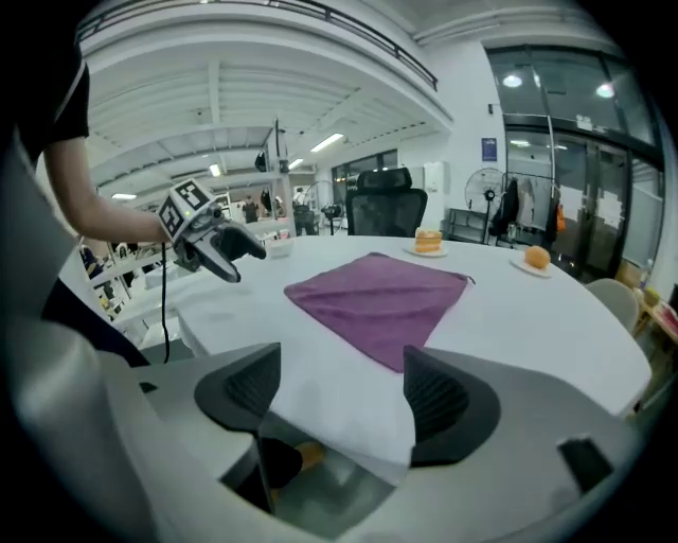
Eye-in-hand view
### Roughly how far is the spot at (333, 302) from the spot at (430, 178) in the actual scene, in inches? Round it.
Somewhere around 144 in.

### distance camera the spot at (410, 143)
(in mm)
Around 3105 mm.

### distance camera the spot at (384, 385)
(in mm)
Maybe 145 mm.

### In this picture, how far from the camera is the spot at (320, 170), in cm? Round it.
The camera is 481 cm from the spot at (320, 170).

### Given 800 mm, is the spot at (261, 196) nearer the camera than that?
Nope.

